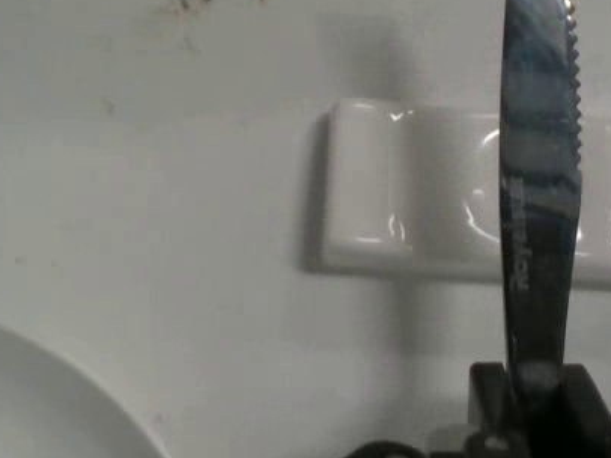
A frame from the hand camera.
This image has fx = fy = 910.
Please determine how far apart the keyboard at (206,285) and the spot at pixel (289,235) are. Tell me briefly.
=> I can't find the keyboard in this picture.
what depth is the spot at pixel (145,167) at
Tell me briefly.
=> About 25.0 centimetres.
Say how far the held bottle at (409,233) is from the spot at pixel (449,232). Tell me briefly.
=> I can't see the held bottle here.
